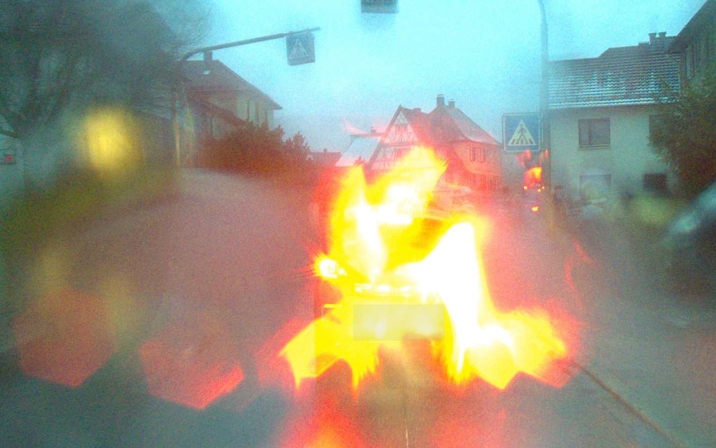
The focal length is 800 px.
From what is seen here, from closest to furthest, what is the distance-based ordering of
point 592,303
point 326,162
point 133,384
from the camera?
point 133,384, point 592,303, point 326,162

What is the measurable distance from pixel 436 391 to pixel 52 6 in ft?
44.1

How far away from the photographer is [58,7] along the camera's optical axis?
1698 cm

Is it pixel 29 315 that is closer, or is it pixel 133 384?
pixel 133 384

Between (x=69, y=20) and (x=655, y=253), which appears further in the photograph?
(x=655, y=253)

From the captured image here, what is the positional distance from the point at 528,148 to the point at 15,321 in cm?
1071

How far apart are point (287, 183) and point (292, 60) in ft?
35.6

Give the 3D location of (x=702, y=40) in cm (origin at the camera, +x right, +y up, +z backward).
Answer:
(1321, 672, -3033)

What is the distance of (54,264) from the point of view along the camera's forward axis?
12055mm

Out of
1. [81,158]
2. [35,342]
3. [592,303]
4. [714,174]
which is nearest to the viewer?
[35,342]

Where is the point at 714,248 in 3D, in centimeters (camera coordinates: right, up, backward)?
(536, -36, -1191)

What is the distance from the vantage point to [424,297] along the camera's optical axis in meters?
7.20

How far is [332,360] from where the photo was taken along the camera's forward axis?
7.25 meters

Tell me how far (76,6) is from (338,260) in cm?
1077

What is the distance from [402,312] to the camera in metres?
7.14

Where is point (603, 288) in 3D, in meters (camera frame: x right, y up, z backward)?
(4.12, -1.03, -13.39)

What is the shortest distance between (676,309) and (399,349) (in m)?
5.15

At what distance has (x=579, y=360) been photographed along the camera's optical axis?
798cm

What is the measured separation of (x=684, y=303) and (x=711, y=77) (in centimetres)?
820

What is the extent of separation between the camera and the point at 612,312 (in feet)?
34.5

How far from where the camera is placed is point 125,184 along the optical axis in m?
30.0

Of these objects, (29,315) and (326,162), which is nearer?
(29,315)

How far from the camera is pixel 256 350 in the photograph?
859 cm
